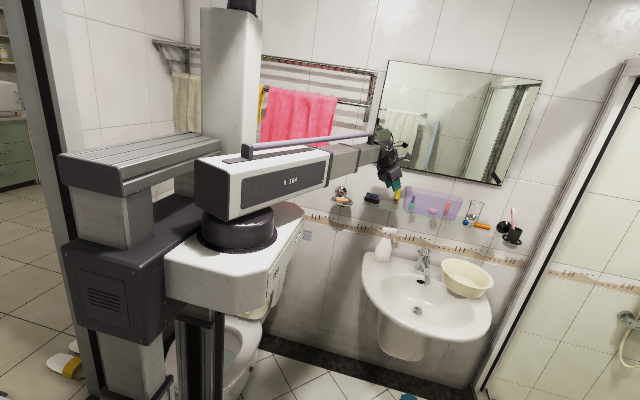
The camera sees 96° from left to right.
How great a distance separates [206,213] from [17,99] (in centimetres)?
405.3

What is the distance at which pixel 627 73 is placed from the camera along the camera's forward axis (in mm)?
1045

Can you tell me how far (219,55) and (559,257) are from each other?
64.57 inches

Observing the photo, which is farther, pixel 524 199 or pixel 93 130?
pixel 524 199

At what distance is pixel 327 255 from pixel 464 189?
2.552 ft

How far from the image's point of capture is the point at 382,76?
4.136 feet

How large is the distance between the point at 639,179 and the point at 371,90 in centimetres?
116.1

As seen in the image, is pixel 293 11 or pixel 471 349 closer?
pixel 293 11

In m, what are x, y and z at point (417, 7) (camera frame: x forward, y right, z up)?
(1.152, 0.389, 0.768)

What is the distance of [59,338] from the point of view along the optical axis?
1677 mm

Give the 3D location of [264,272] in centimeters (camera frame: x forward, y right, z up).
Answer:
(50.7, -9.7, -12.7)

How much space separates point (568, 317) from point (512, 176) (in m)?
0.812

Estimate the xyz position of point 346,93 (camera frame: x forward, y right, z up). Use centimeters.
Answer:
(131.5, 12.1, 48.5)

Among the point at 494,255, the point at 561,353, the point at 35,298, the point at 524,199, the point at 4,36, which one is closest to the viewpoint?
the point at 524,199

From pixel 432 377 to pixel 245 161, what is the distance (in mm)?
1862

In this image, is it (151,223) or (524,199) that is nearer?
(151,223)

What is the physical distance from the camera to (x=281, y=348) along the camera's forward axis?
1.828m

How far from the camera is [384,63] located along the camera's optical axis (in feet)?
4.077

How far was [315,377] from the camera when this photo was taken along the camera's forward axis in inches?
66.10

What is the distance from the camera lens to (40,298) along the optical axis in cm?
192.1

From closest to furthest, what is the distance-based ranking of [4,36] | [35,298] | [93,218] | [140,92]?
1. [93,218]
2. [140,92]
3. [35,298]
4. [4,36]

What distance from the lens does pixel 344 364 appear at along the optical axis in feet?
5.858

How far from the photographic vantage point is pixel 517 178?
4.214 feet
